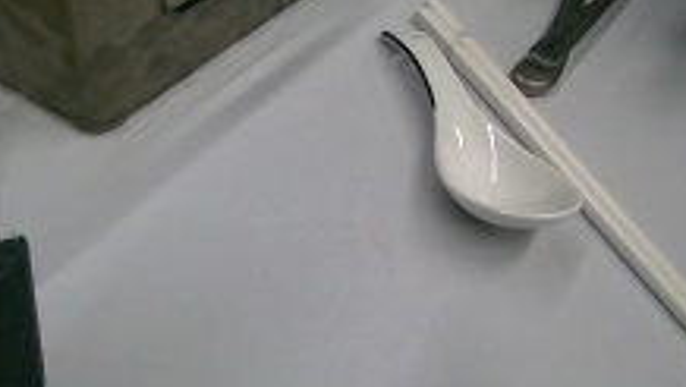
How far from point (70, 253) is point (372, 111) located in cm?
12.5

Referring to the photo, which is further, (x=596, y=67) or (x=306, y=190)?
(x=596, y=67)

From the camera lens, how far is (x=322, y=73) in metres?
0.279

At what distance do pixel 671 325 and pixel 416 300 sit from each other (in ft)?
0.263

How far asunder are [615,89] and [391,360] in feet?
0.595

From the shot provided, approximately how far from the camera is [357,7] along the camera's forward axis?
0.321m

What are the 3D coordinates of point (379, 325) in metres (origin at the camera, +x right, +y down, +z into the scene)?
(0.010, 0.038, 0.196)

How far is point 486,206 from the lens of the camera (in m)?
0.218

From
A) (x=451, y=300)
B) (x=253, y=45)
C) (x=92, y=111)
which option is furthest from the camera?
(x=253, y=45)

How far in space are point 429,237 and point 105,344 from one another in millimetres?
105

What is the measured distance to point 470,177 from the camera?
242 millimetres

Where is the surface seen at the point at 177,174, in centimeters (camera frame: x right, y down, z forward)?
(-5.5, -0.6, 22.6)

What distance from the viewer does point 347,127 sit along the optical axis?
0.257 m

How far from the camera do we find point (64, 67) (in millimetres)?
218

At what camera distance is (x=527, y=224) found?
216 mm

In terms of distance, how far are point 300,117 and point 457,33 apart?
0.320 ft

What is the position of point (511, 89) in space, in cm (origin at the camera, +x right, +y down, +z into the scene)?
(6.8, -4.2, 28.4)

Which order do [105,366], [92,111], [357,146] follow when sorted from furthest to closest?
[357,146]
[92,111]
[105,366]

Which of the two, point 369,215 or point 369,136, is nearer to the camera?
point 369,215

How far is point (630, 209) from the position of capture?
0.249m

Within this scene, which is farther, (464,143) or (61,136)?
(464,143)

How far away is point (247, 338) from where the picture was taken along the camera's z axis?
0.609ft

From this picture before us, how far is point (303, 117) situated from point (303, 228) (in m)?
0.056
